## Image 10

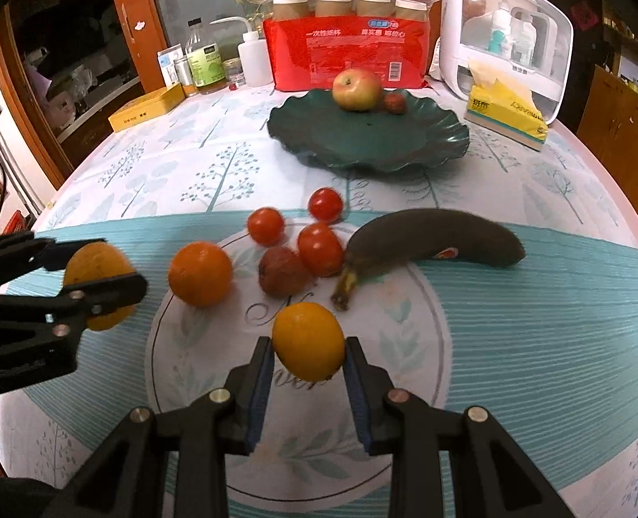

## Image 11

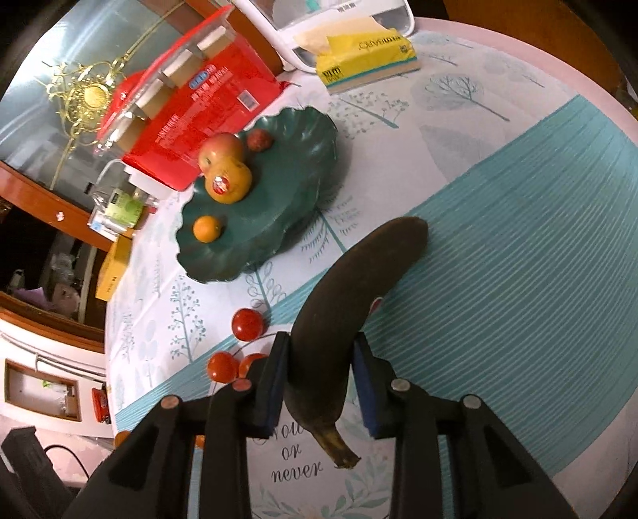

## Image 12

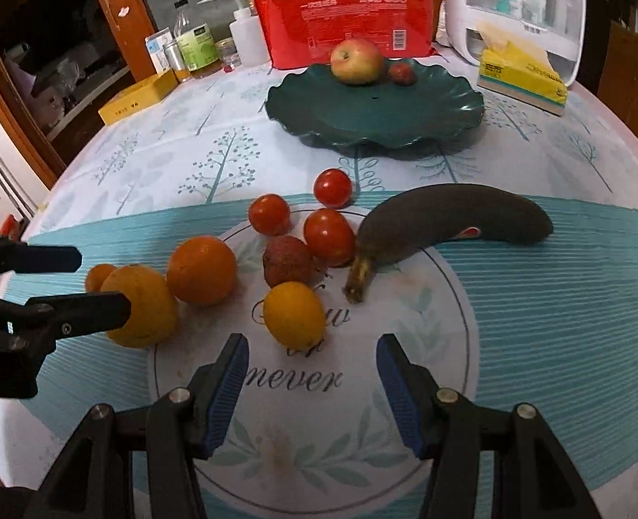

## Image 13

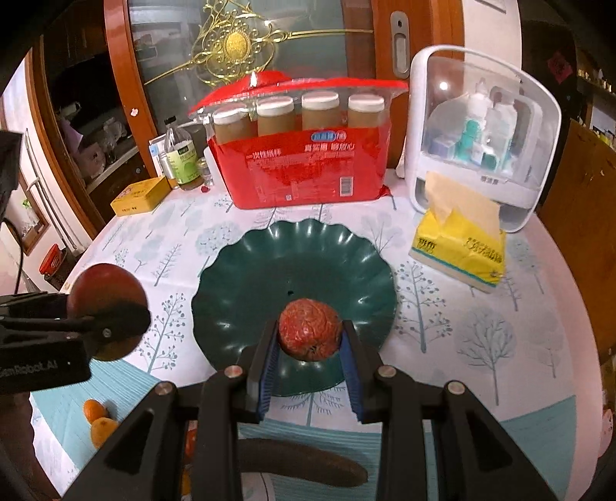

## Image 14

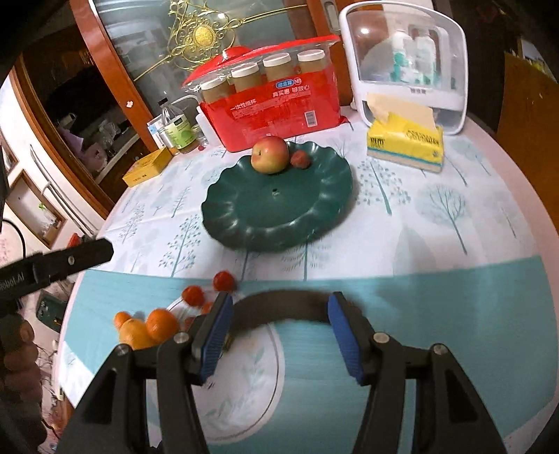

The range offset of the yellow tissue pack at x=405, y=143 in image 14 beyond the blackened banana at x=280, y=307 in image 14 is 68 millimetres.
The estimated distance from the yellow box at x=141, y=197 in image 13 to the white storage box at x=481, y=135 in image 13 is 729 millimetres.
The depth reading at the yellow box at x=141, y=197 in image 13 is 460 millimetres.
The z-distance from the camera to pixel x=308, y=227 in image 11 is 214 millimetres.
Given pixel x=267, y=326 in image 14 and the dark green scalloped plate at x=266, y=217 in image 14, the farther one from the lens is the dark green scalloped plate at x=266, y=217 in image 14.
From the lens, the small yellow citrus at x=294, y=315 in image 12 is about 137 millimetres away.
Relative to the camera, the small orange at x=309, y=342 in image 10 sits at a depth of 104 millimetres.
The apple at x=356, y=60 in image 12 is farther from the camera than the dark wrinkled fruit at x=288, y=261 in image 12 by 123 millimetres.
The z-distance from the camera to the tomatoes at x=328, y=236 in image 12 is 163 millimetres.
